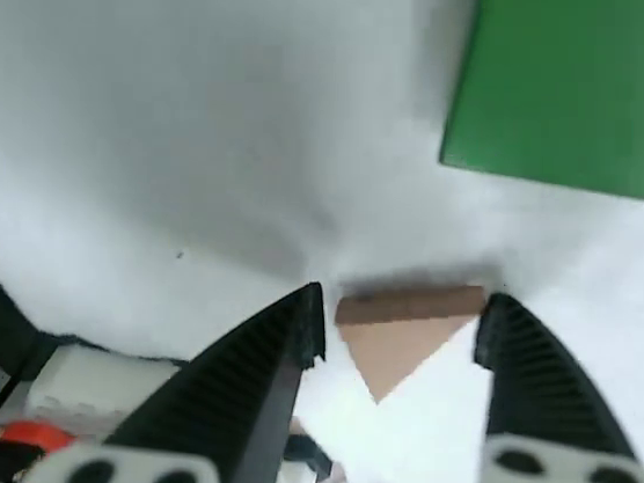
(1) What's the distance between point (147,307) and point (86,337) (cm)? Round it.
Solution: approx. 3 cm
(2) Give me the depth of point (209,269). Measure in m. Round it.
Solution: approx. 0.13 m
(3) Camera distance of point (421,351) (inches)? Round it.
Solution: approx. 5 in
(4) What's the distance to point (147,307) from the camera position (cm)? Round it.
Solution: approx. 15 cm
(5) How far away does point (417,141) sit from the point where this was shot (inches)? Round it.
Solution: approx. 4 in
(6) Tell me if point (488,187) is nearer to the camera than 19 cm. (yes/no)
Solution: yes
